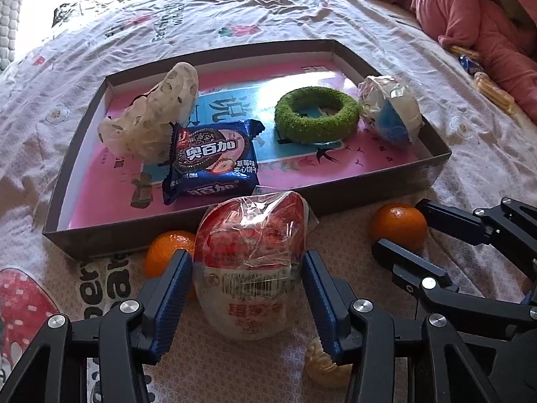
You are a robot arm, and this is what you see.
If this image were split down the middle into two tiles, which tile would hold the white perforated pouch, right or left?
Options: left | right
left
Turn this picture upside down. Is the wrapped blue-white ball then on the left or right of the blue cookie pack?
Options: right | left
left
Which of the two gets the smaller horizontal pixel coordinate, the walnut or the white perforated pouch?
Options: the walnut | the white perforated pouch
the white perforated pouch
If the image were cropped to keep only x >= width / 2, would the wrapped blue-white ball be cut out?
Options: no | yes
no
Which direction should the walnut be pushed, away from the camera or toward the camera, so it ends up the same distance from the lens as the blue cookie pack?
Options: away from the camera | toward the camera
away from the camera
